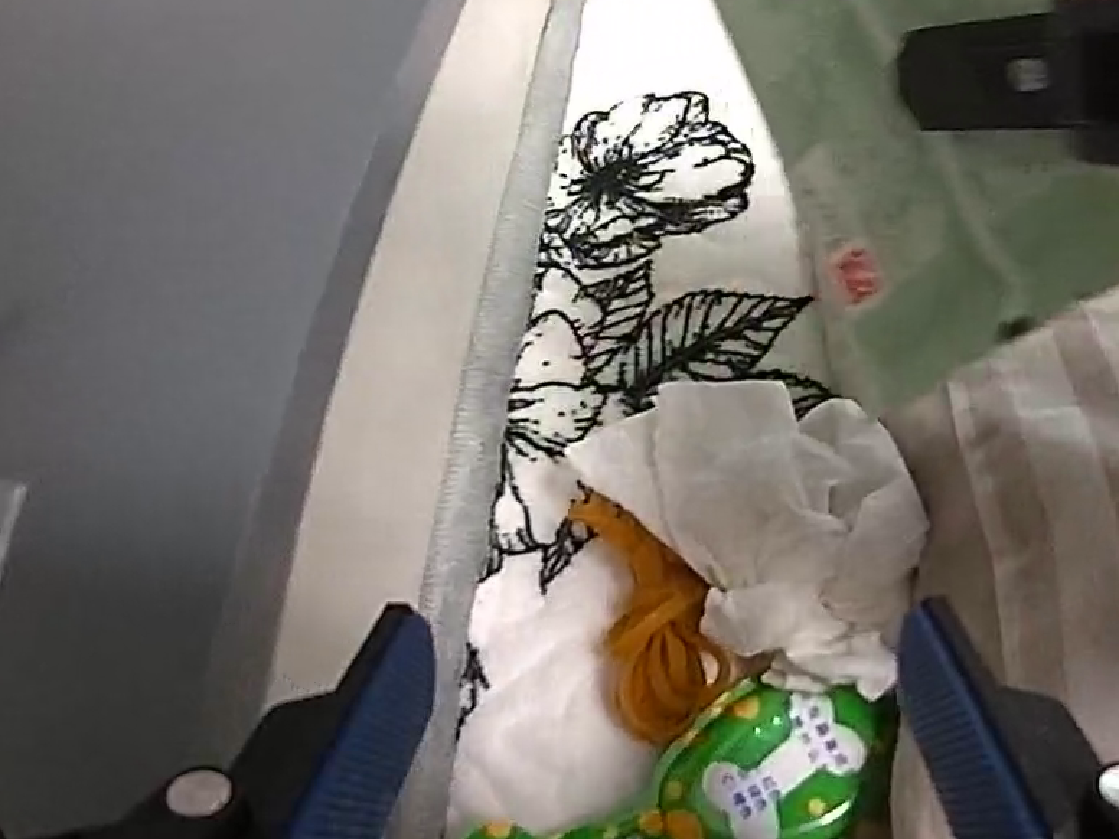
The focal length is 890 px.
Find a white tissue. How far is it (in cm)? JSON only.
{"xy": [801, 516], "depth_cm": 18.4}
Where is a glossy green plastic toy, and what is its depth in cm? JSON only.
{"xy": [776, 777], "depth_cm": 17.3}
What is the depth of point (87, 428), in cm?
11.6
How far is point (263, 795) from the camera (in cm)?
7.4
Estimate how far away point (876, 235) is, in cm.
17.0
